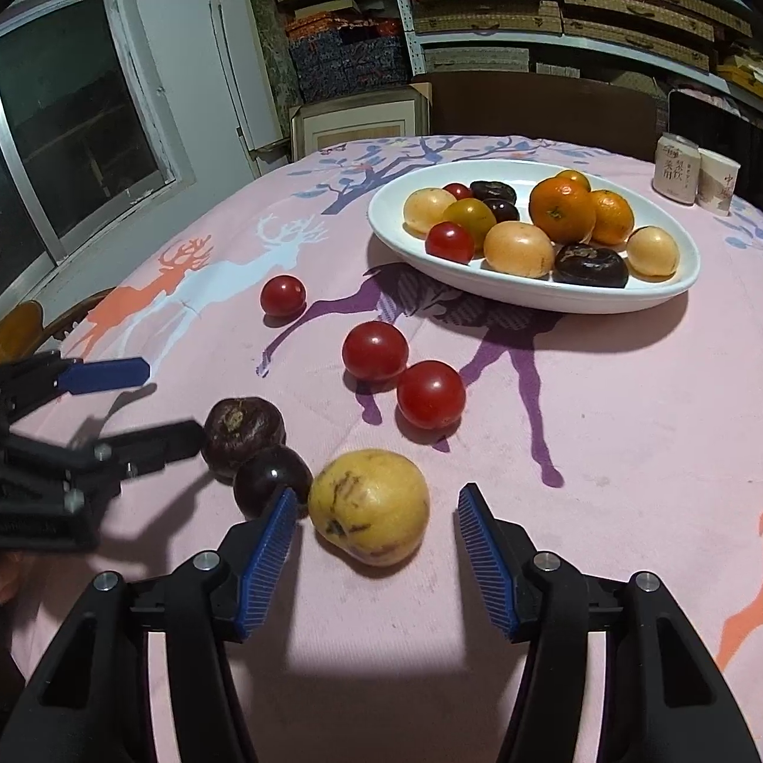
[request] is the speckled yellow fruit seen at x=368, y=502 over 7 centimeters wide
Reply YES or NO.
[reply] NO
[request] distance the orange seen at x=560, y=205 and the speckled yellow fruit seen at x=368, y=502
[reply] 19.8 centimeters
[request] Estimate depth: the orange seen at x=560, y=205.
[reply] 17.4 centimeters
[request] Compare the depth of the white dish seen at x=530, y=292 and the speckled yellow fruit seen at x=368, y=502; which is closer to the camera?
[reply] The speckled yellow fruit
